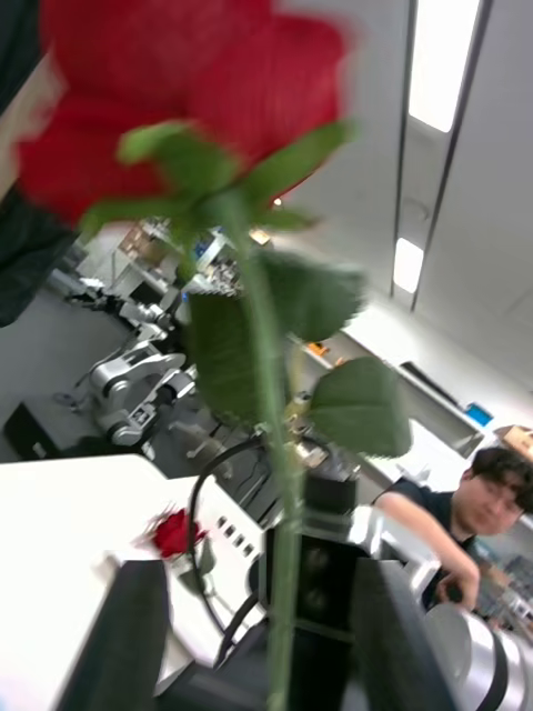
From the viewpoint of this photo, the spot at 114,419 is 2.22 m away.
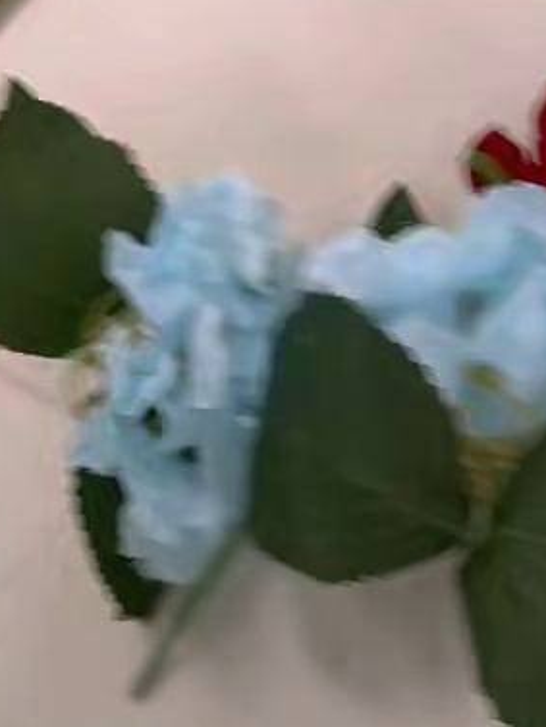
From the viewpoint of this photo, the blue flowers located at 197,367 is 0.25 m away.
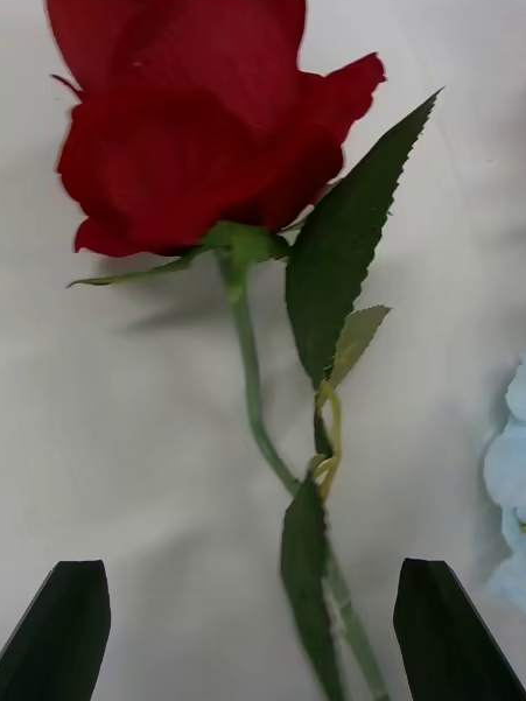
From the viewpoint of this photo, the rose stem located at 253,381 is 0.16 m away.
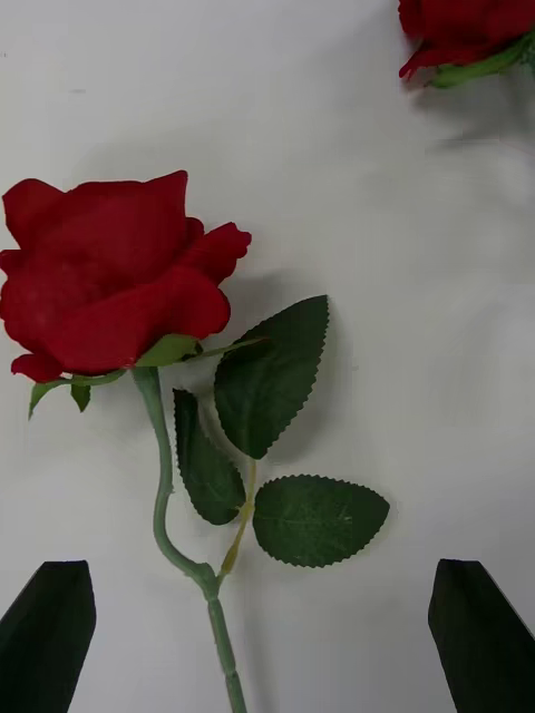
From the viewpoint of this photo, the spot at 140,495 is 0.19 m away.
